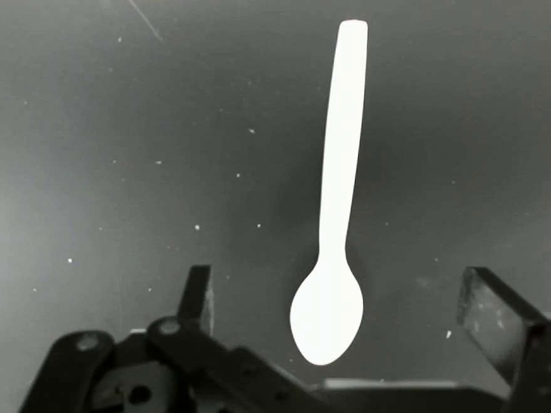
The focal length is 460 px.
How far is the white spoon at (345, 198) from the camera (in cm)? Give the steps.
Actual size ≈ 12.7 cm
Opposite edges: (317, 365), (365, 86)
Size in the image = √((365 − 317)² + (365 − 86)²) = 283 px
Distance from the camera = focal length × actual size / size in the image = 460 × 12.7 / 283 = 20.6 cm
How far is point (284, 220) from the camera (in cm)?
19.4
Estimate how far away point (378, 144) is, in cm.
18.4
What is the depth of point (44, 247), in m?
0.195
